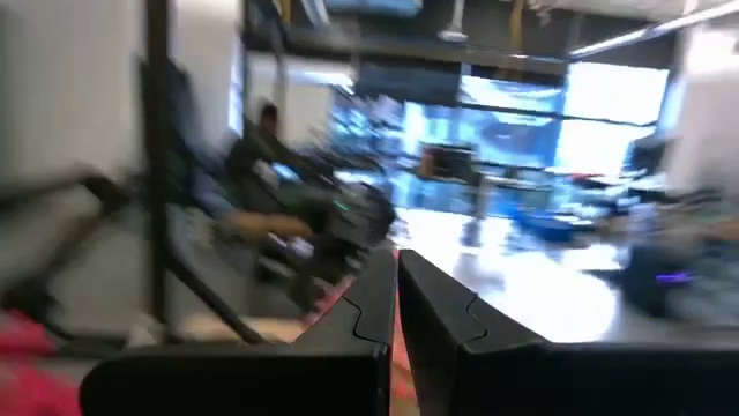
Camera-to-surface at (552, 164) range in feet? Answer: 15.0 ft
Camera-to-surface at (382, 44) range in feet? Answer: 14.9 ft
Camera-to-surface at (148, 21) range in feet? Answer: 2.0 ft
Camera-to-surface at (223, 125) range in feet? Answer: 14.0 ft
